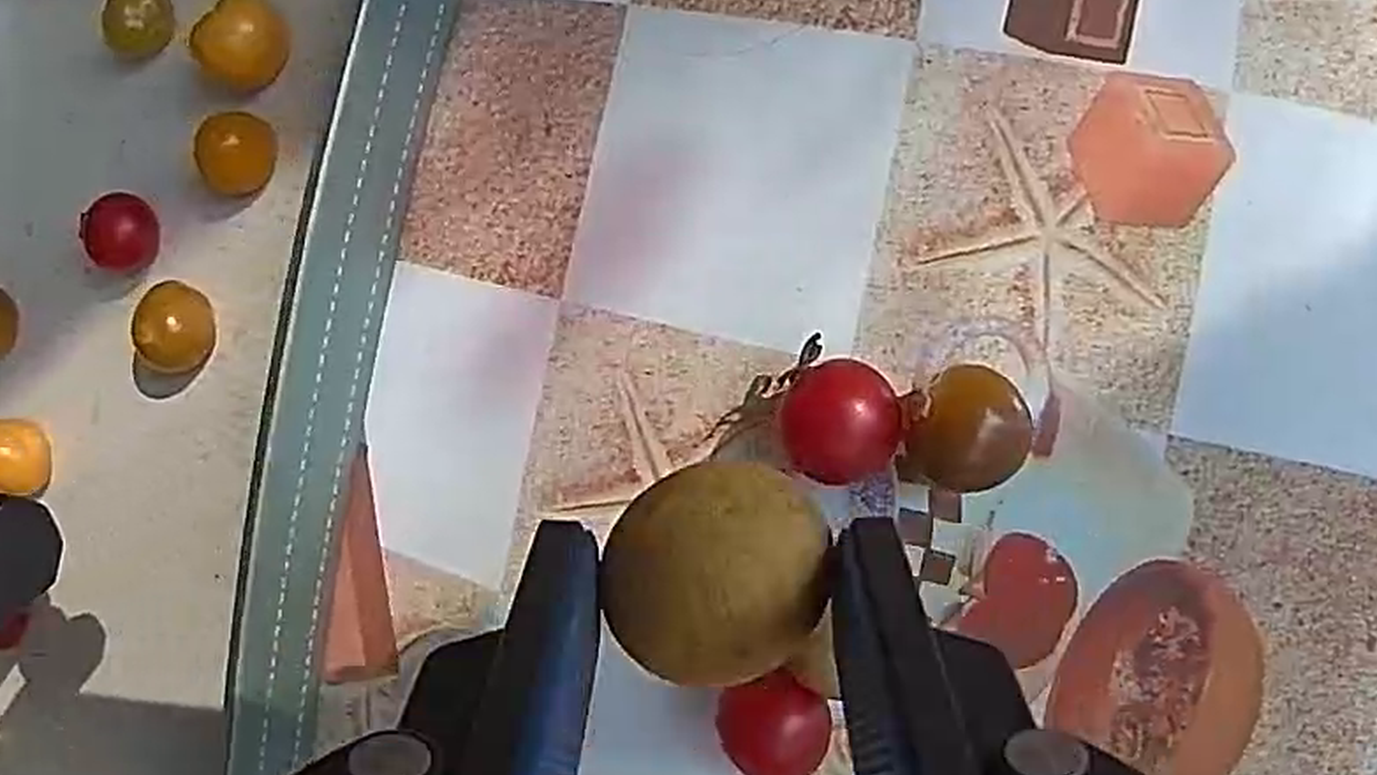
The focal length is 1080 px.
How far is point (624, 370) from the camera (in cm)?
22.4
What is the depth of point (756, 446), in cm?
21.3
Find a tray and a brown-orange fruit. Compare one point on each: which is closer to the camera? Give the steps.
Tray: at (360, 210), depth ≈ 22.8 cm
Brown-orange fruit: at (971, 425), depth ≈ 18.1 cm
Depths: 18.1 < 22.8
Closer: brown-orange fruit
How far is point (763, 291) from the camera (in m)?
0.216
